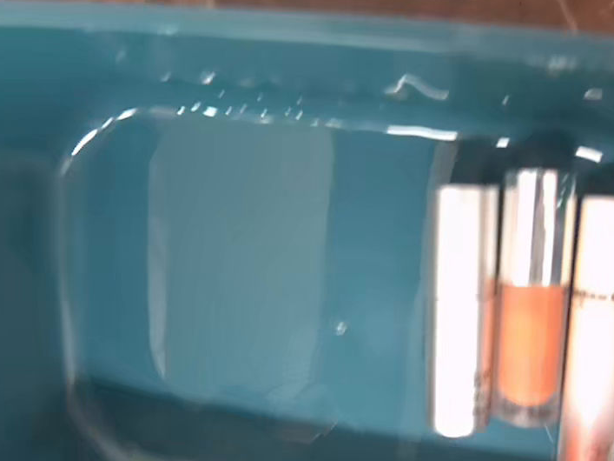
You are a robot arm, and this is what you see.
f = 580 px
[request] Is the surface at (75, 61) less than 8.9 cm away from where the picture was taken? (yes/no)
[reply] no
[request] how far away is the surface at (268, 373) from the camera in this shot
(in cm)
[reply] about 22.5 cm
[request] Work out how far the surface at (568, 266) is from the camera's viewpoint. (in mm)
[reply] about 172 mm
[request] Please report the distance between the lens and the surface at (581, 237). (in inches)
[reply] about 6.7 in
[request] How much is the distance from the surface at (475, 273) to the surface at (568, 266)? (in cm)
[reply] about 2.9 cm
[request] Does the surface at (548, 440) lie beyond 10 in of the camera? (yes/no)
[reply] no
